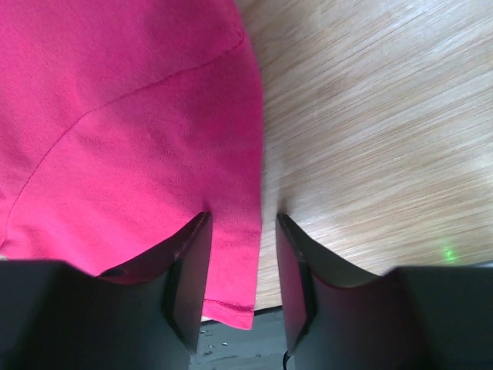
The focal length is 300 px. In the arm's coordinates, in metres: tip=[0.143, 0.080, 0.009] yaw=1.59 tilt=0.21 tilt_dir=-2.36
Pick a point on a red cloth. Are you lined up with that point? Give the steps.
Red cloth: at (131, 98)
Spot straight below the gripper: (242, 220)
Offset right in the image ≈ -0.041 m
Offset up in the image ≈ 0.063 m
Image right, in the arm's axes = (cos(yaw), sin(yaw)) = (cos(1.59), sin(1.59)) = (-0.019, 1.000)
Image up, in the arm's axes = (-sin(yaw), cos(yaw)) = (-1.000, -0.019)
Move = offset right × image right + offset up × image up = -0.041 × (-0.019, 1.000) + 0.063 × (-1.000, -0.019) = (-0.062, -0.042) m
Target = tip + move = (0.143, 0.080) + (-0.062, -0.042) = (0.081, 0.038) m
Distance to move = √((-0.062)² + (-0.042)²) = 0.075 m
Lined up (within 0.02 m)? 0.075 ≥ 0.02, so no
